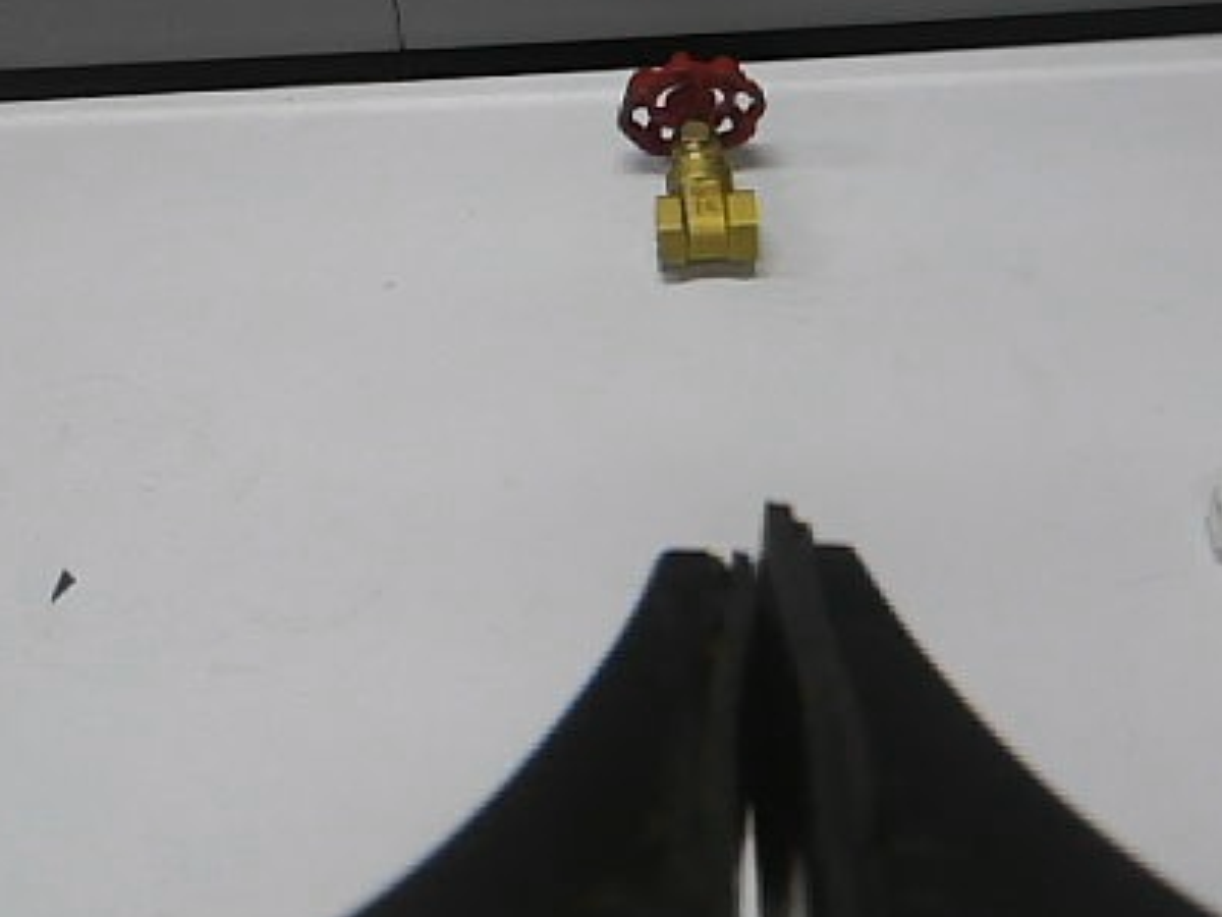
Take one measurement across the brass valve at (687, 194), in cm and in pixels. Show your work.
Real span ~ 7.4 cm
Edges: (683, 271), (696, 60)
Apparent span = sqrt((696 - 683)**2 + (271 - 60)**2) = 211 px
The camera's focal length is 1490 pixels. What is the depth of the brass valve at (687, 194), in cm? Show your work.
Depth = focal length * real span / apparent span = 1490 * 7.4 / 211 = 52.3 cm
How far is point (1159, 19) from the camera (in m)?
0.613
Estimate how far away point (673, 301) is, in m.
0.497
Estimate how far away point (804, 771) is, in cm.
8.7
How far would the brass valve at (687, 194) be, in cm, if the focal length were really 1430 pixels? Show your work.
Depth = focal length * real span / apparent span = 1430 * 7.4 / 211 = 50.2 cm
